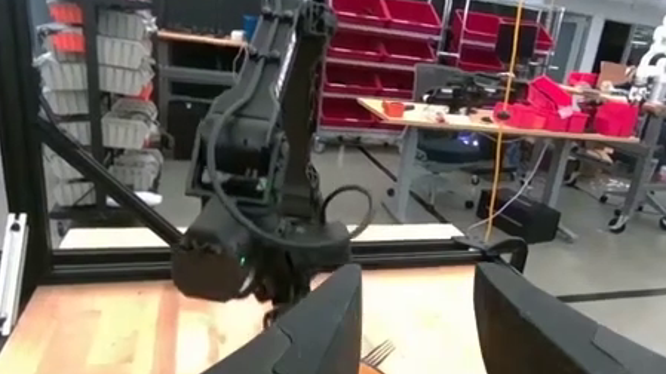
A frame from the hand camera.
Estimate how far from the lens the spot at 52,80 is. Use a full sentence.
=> The spot at 52,80 sits 2313 millimetres from the camera.
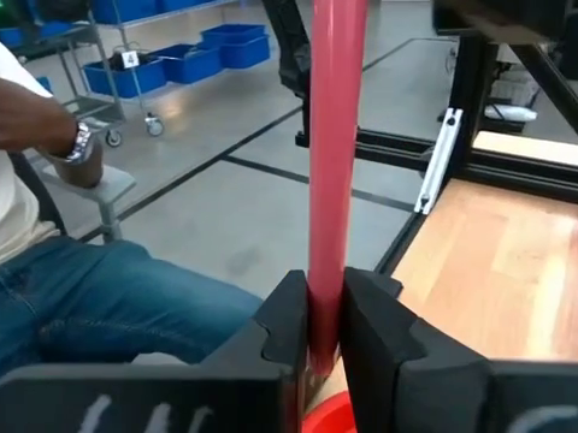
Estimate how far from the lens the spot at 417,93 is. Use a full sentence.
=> The spot at 417,93 sits 2904 millimetres from the camera.
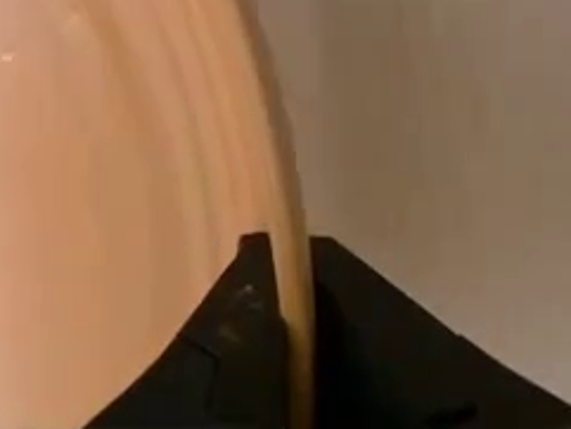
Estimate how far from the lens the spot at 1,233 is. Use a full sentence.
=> The spot at 1,233 sits 149 millimetres from the camera.
